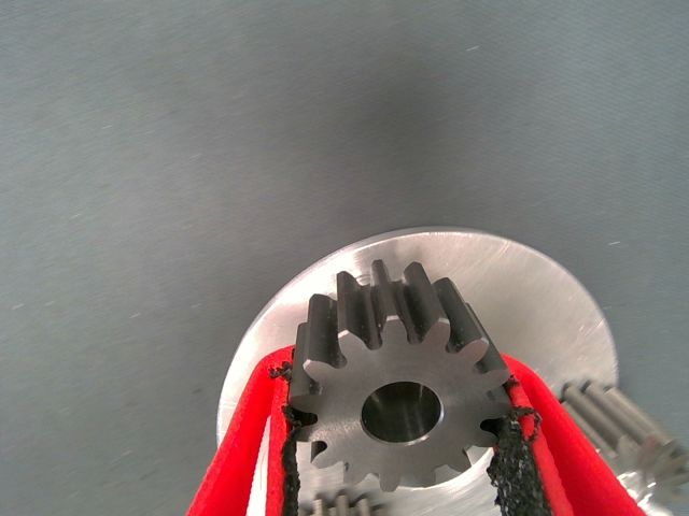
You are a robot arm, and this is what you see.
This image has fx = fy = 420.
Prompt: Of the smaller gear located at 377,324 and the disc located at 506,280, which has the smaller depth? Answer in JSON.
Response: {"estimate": "smaller gear"}

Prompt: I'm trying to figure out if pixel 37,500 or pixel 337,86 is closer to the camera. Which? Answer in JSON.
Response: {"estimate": "pixel 337,86"}

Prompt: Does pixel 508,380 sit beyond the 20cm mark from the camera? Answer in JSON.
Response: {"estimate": false}

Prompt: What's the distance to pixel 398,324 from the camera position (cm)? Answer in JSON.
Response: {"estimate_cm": 7.3}

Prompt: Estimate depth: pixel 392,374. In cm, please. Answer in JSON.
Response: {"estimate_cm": 7.6}

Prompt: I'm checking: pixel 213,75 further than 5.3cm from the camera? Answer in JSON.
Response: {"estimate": true}

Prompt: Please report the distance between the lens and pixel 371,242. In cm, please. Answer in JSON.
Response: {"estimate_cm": 12.3}

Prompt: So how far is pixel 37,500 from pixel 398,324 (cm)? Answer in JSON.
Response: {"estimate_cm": 15.1}

